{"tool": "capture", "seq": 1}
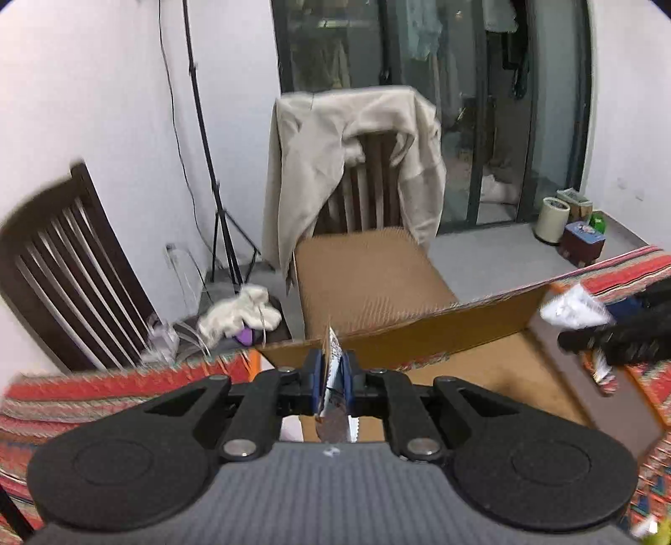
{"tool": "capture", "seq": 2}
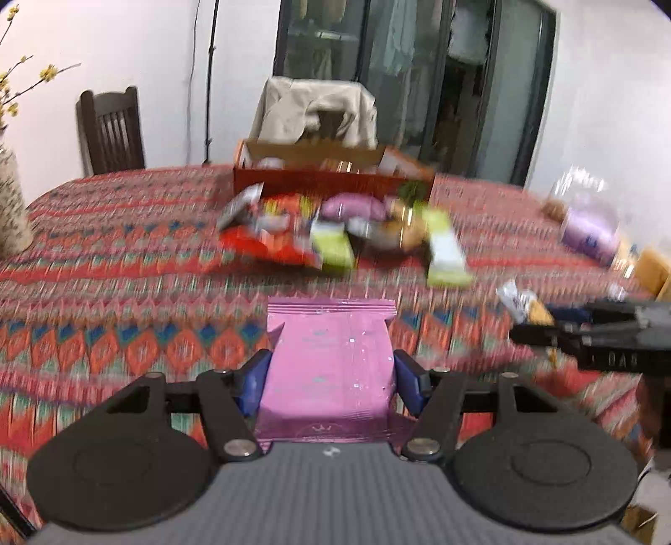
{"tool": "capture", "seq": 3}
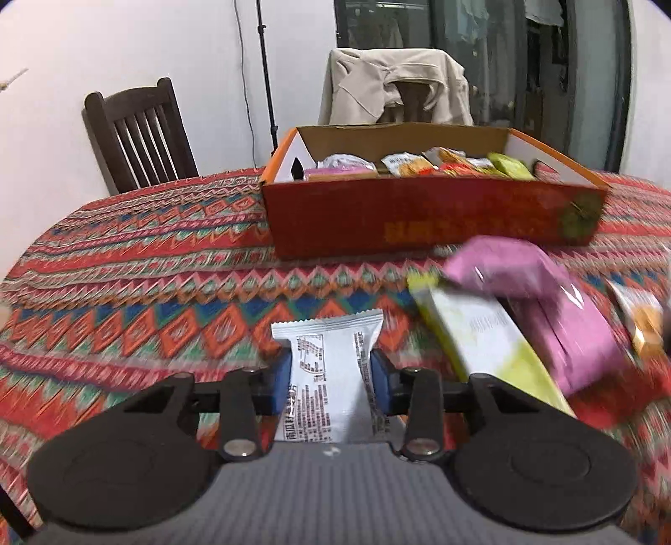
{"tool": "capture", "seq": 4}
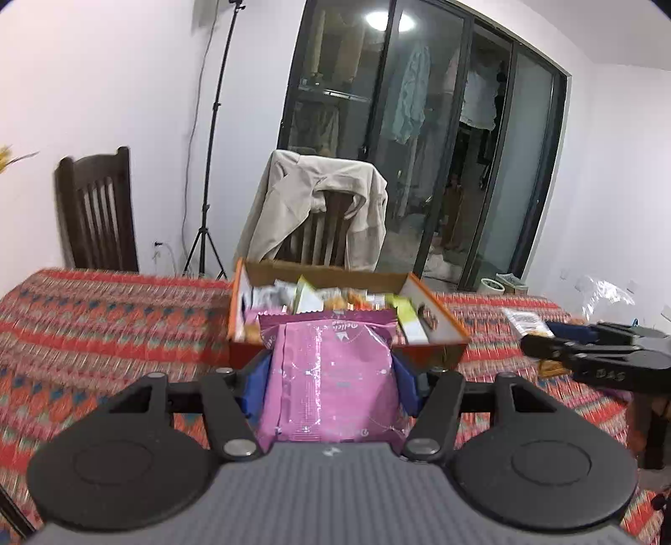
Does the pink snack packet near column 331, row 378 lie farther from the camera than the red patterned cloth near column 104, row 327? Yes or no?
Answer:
No.
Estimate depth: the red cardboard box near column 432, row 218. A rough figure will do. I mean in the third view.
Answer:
232 mm.
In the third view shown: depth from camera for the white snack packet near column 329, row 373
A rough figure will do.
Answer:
147 mm.
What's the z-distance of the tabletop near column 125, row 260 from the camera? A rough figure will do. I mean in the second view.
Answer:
307 mm.
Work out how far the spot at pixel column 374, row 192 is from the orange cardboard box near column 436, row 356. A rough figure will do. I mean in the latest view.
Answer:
947 mm.
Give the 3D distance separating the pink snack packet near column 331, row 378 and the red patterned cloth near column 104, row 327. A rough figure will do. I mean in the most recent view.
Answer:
430 mm.
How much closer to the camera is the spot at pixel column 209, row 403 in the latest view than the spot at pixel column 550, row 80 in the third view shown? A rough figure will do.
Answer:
2193 mm.
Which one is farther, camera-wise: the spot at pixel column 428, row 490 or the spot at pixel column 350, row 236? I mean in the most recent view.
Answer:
The spot at pixel column 350, row 236.
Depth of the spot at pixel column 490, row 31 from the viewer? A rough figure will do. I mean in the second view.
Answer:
2084 mm.
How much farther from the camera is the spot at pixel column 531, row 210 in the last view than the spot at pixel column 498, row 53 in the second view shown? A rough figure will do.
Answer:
568 mm.
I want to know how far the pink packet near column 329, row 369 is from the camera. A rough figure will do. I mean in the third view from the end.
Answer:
124 mm.
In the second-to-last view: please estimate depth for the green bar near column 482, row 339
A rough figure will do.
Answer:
149 mm.
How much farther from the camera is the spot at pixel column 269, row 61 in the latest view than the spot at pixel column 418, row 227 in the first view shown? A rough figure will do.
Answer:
420 mm.
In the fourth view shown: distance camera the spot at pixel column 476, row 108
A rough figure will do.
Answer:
2488 mm.
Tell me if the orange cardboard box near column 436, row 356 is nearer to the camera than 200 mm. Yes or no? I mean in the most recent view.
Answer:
No.
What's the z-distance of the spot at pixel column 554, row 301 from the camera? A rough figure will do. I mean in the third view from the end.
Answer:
340 mm.
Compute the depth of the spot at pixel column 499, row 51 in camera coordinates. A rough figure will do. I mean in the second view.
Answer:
1749 mm.
